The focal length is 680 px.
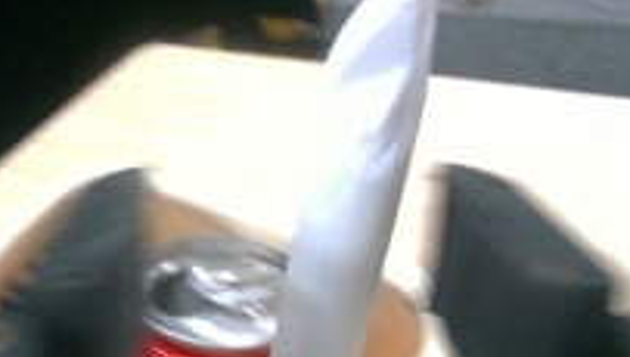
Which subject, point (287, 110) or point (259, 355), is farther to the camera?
point (287, 110)

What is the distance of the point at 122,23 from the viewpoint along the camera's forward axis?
1.418 meters

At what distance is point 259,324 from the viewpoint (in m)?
0.175

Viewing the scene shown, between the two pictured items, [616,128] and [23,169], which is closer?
[616,128]

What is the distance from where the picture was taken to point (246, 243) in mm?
199

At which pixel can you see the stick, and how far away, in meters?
(349, 200), 0.092 meters

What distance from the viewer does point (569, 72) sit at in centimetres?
150.7

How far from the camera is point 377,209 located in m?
0.094

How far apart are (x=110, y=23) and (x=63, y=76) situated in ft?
0.541

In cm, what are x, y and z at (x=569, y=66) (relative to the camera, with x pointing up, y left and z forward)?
(24.1, -53.8, 152.4)

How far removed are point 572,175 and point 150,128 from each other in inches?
11.98

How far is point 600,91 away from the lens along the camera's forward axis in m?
1.444

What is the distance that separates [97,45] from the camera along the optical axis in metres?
1.363

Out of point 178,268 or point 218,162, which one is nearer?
point 178,268

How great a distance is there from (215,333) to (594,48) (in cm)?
154.8

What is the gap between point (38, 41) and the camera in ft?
4.048

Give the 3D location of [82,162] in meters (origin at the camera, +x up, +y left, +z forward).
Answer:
(0.012, 0.184, 0.512)

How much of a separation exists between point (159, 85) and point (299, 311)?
1.655 ft
